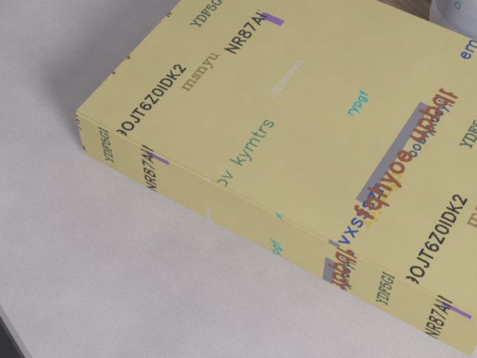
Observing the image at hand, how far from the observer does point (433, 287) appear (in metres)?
0.314

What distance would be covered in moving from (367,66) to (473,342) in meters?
0.121

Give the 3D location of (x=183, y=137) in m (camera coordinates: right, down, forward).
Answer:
(-0.021, -0.016, 0.353)

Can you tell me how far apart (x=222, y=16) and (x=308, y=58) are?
0.144ft

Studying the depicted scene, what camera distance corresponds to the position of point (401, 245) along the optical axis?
32.4 centimetres

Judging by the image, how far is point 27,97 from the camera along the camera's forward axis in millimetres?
402

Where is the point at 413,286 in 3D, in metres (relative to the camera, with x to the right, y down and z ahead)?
(0.061, 0.037, 0.315)

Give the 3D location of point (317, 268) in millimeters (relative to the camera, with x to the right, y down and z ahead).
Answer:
(30, 34, 343)

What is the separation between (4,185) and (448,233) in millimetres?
179

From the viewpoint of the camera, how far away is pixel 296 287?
34.5 centimetres

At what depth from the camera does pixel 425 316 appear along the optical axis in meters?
0.325

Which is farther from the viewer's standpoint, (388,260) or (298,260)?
(298,260)

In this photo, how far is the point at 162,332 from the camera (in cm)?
33.5

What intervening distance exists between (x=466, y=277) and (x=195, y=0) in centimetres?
17.0

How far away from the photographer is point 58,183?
37.5 cm

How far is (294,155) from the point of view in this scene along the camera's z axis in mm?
348

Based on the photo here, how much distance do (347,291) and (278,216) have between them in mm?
41

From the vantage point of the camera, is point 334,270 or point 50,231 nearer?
point 334,270

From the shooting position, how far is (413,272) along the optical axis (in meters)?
0.317

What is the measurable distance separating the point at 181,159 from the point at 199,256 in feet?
0.126
